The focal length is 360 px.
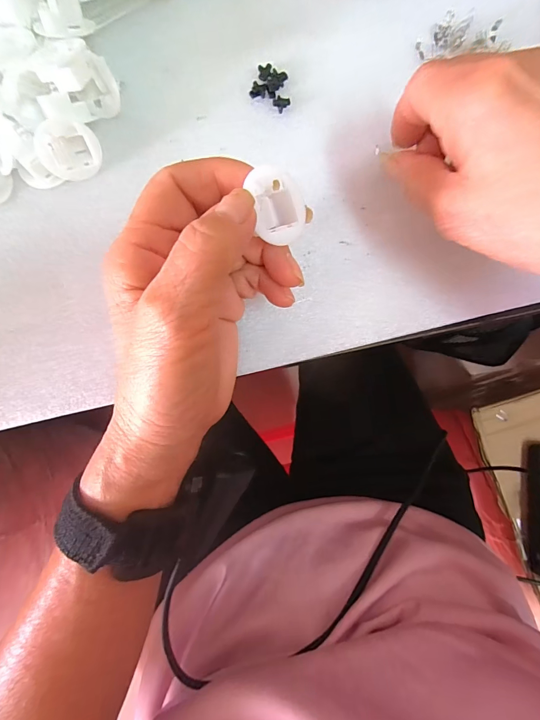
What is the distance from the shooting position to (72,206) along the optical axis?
0.703 feet

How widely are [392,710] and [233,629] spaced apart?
0.12 m

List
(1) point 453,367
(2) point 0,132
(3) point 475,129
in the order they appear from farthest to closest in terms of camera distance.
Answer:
(1) point 453,367, (2) point 0,132, (3) point 475,129

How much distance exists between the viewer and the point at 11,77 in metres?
0.20

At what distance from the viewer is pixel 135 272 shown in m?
0.14

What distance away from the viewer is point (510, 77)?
0.415 feet

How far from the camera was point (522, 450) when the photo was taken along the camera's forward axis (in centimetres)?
47.1

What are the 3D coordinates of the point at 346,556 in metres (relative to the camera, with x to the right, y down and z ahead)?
(0.055, 0.143, 0.261)

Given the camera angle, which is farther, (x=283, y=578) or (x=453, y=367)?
(x=453, y=367)

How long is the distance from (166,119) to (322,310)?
15.5 cm

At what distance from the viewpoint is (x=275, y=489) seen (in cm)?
44.2

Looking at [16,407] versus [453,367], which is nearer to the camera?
[16,407]

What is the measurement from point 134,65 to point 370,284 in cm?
20.1

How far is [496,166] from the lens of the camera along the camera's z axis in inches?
5.36

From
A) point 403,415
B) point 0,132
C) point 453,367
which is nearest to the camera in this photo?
point 0,132

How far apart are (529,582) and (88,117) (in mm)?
645

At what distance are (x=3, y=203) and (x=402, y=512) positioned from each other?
349 mm

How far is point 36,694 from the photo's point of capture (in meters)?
0.16

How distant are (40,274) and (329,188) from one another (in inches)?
7.02

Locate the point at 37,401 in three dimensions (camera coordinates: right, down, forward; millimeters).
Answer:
(-128, 23, 198)

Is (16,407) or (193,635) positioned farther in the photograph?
(193,635)

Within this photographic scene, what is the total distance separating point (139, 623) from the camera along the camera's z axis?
0.19 metres

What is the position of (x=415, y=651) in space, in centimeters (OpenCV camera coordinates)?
(7.9, 15.9, 19.6)
